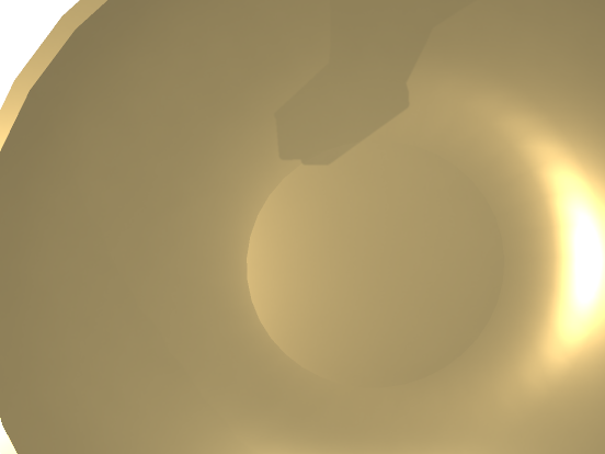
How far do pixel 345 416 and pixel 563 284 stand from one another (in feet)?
0.217

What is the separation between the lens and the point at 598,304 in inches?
6.40

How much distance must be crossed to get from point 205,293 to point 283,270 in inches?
0.80

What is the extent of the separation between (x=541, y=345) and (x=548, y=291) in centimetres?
1.4

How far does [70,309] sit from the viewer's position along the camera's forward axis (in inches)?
6.12

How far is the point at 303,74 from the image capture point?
0.155 metres

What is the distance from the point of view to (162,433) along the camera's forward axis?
16.8 centimetres

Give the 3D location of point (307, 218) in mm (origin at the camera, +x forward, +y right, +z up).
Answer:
(168, 1, 2)

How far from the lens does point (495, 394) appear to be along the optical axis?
0.574 ft

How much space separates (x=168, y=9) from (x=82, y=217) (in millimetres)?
49

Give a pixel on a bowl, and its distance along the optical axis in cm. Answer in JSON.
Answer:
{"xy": [375, 231], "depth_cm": 16.8}

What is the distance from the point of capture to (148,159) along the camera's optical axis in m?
0.156

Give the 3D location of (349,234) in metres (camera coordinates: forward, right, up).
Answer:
(0.168, 0.012, -0.002)

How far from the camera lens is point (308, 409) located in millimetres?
180

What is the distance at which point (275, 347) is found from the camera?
0.579 feet
